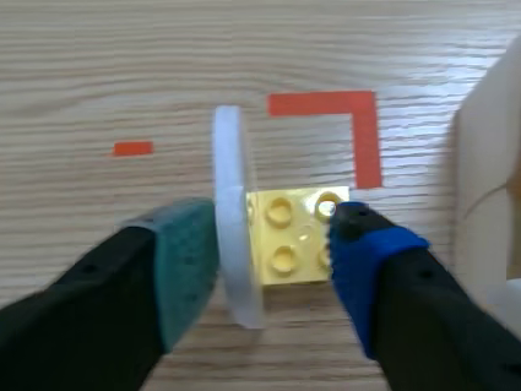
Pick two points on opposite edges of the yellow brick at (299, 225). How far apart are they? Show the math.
Real size ≈ 3.1 cm
Edges: (297, 189), (304, 281)
Size in pixels = √((304 - 297)² + (281 - 189)²) = 92 px
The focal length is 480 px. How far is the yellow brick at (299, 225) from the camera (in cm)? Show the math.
Distance = focal length × real size / size in pixels = 480 × 3.1 / 92 = 16.2 cm
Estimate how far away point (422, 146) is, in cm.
20.0
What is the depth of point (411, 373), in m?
0.08
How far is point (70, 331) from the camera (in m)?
0.07
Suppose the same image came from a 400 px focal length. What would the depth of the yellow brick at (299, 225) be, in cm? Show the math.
Distance = focal length × real size / size in pixels = 400 × 3.1 / 92 = 13.5 cm
